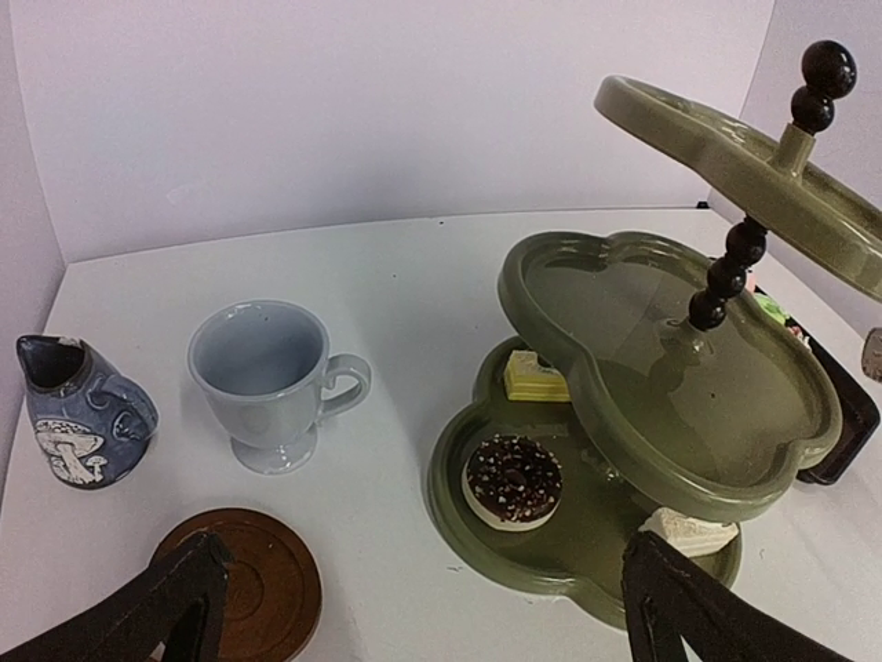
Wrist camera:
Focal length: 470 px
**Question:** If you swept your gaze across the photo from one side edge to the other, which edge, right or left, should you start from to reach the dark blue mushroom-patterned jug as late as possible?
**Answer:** right

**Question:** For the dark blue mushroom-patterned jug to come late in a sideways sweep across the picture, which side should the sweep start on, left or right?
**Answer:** right

